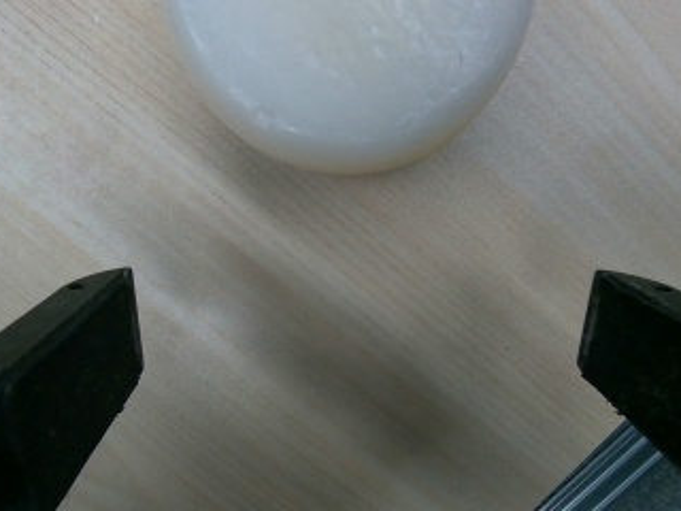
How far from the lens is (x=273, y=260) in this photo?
0.389ft

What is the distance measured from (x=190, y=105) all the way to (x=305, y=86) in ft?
0.158

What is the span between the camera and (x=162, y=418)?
12.7 centimetres

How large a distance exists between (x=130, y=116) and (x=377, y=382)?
3.67 inches

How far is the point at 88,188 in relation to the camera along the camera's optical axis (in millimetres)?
113

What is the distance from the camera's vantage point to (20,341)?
6.1 centimetres

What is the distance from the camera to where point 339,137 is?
0.077 meters

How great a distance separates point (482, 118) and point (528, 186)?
21 millimetres

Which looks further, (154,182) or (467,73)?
(154,182)

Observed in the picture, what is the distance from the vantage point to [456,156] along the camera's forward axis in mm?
115

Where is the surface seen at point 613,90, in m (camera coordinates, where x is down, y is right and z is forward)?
(-0.040, 0.065, 0.114)

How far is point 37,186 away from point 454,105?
0.334 feet

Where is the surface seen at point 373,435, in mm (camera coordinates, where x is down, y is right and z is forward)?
(50, 9, 130)

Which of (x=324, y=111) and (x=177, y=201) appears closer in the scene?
(x=324, y=111)

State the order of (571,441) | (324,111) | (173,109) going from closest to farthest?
(324,111)
(173,109)
(571,441)

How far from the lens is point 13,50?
0.106m

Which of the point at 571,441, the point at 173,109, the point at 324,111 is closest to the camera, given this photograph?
the point at 324,111

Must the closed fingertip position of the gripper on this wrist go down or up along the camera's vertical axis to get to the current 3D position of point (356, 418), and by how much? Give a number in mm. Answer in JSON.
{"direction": "down", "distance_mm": 39}

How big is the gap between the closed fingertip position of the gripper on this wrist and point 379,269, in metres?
0.010

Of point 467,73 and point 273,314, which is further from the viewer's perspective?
point 273,314

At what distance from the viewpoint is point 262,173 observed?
11.4cm

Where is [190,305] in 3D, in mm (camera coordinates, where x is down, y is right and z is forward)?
(13, -40, 120)

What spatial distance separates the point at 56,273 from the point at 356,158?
0.088 m

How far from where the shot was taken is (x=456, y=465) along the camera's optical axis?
0.133 meters

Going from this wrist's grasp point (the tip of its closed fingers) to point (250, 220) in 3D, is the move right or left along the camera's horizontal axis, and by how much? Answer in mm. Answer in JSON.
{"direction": "left", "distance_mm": 26}

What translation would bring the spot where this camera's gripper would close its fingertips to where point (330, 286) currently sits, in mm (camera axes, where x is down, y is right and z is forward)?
(2, -6, 8)
